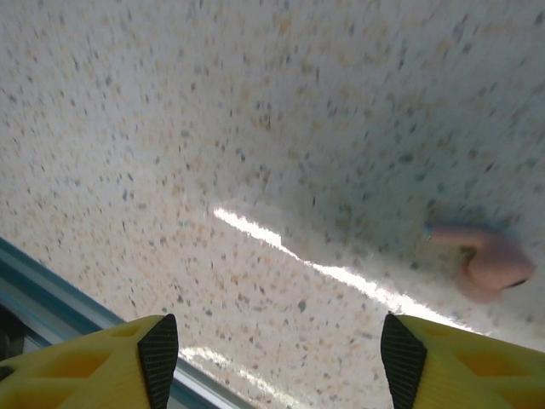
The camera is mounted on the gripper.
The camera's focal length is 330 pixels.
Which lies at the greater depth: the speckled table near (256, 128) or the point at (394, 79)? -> I'd go with the speckled table near (256, 128).
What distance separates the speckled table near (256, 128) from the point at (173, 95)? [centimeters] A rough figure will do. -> Roughly 4 centimeters.
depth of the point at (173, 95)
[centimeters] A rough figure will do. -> Somewhere near 14 centimeters.
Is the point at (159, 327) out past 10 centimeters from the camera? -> no
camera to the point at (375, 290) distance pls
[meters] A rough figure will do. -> Depth: 0.13 meters.
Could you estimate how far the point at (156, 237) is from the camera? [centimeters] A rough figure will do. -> Its depth is about 16 centimeters.
